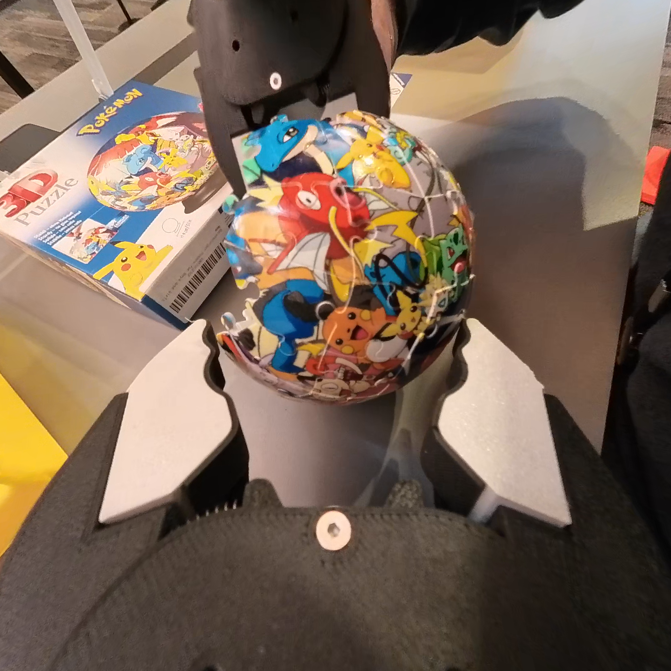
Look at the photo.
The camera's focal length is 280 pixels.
camera to the surface at column 140, row 227 distance pls
Give it in m. Roughly is fine.
0.20 m.

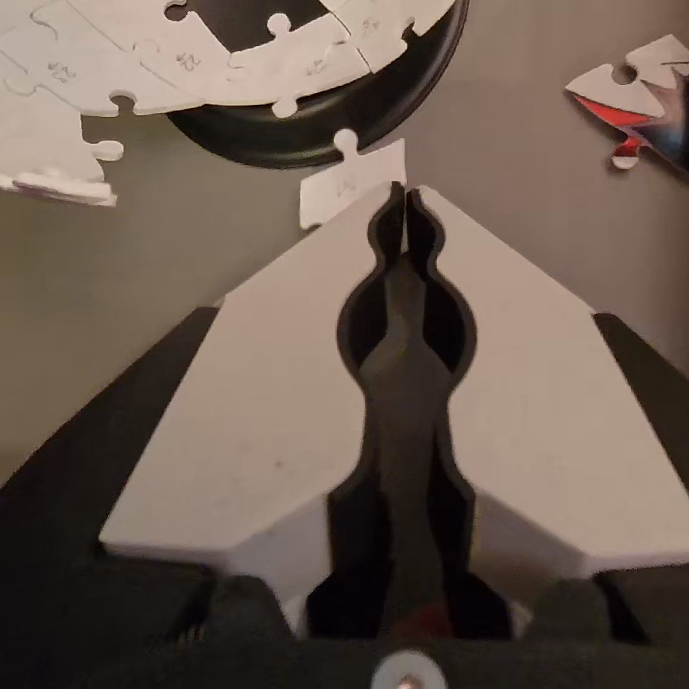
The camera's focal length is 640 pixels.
camera to the surface at column 319, row 42 distance pls
Give it in m. Roughly is fine.
0.15 m.

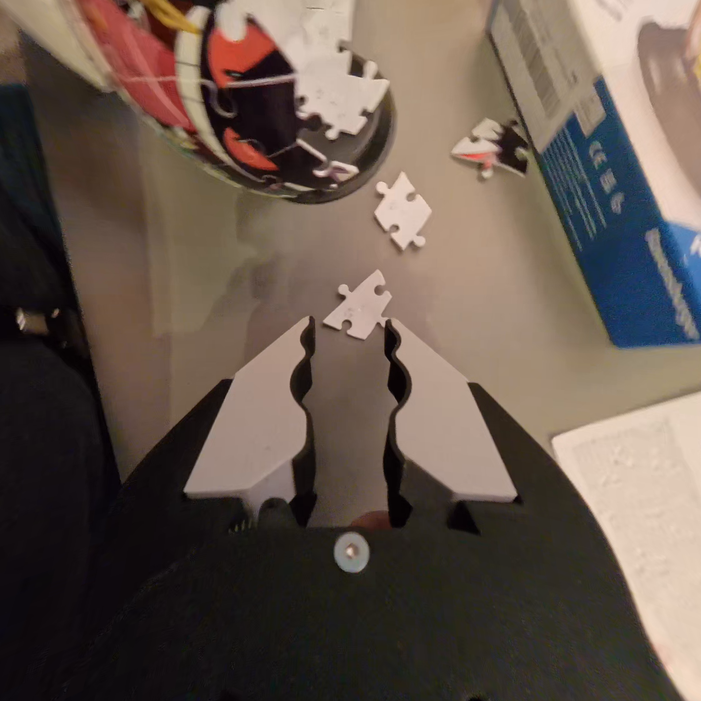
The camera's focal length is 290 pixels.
camera to the surface at column 534, row 329 distance pls
Give it in m. Roughly is fine.
0.15 m.

